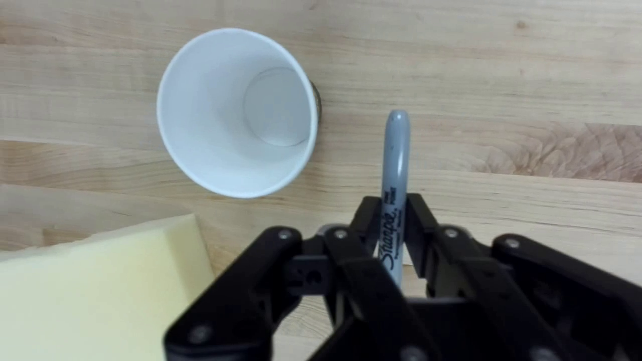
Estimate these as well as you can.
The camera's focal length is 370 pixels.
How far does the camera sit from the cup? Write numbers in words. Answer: Twenty-five centimetres.
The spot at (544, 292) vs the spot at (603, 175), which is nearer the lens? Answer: The spot at (544, 292).
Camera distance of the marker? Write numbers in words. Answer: Sixteen centimetres.
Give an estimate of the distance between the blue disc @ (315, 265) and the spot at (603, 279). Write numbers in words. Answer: Not found.
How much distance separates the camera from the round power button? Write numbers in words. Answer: Not in view.
